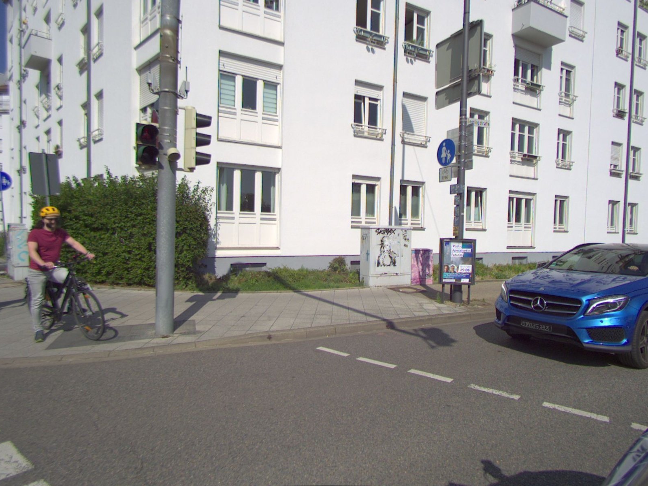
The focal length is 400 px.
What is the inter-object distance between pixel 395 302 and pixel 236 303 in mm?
3185

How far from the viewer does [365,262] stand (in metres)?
10.3

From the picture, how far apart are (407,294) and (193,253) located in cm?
497

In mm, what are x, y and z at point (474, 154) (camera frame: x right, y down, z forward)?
(5581, -3148, 14836)

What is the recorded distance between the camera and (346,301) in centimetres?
837

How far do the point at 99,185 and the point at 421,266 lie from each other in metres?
8.34

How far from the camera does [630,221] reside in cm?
2067

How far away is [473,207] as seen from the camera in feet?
50.0

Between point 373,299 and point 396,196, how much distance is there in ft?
18.4

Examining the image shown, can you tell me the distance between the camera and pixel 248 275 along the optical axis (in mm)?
9929

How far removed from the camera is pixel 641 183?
2073 centimetres

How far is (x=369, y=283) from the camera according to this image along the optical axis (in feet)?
33.1

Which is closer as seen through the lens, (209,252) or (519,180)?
(209,252)

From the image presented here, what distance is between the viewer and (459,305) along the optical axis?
322 inches

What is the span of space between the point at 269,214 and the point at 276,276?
231 cm

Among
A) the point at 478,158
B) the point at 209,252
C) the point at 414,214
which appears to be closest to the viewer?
the point at 209,252

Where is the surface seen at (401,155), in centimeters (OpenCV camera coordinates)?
(257, -280, 1328)

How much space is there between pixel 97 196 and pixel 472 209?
1240 centimetres

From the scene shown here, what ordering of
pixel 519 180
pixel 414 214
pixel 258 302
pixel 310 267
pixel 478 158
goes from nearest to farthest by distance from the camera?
pixel 258 302 < pixel 310 267 < pixel 414 214 < pixel 478 158 < pixel 519 180

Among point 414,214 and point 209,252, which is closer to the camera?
point 209,252

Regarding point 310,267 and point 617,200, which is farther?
point 617,200

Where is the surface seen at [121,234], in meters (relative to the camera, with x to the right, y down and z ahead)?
(-4.63, -0.18, 9.26)

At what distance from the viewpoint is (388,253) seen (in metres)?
10.3
